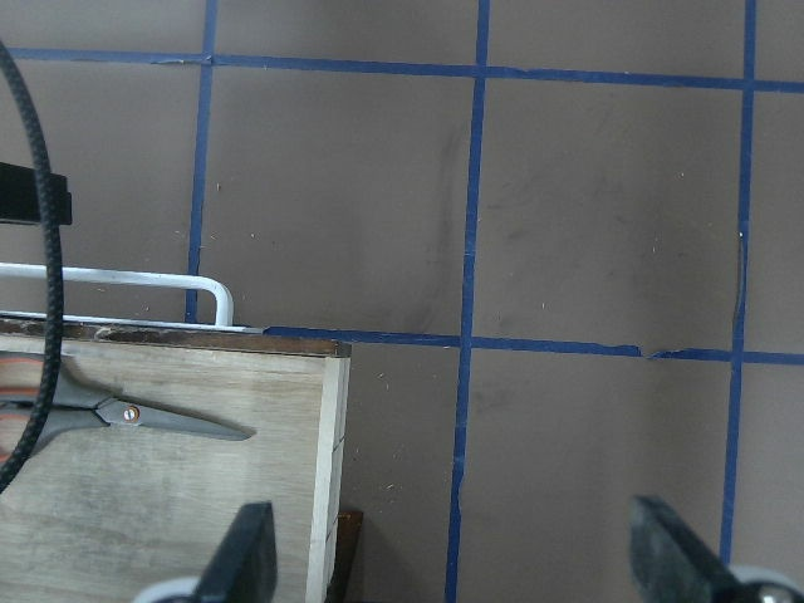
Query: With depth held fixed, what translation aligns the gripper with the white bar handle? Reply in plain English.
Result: In its own frame, the gripper should go toward the white bar handle by 267 mm left and 56 mm up.
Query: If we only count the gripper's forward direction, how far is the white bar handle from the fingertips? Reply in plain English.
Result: Counting only the direction the gripper points, the white bar handle is ahead of the jaw tips by 227 mm.
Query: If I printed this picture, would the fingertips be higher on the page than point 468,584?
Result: Yes.
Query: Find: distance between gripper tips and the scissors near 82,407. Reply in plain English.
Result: From the fingertips, the distance to the scissors near 82,407 comes to 324 mm.
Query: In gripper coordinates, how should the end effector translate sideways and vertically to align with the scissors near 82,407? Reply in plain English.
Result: The sideways and vertical offset from the gripper's axis to the scissors near 82,407 is 230 mm left and 36 mm down.
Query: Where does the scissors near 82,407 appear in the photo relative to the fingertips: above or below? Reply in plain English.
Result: The scissors near 82,407 appears above the fingertips in the photo.
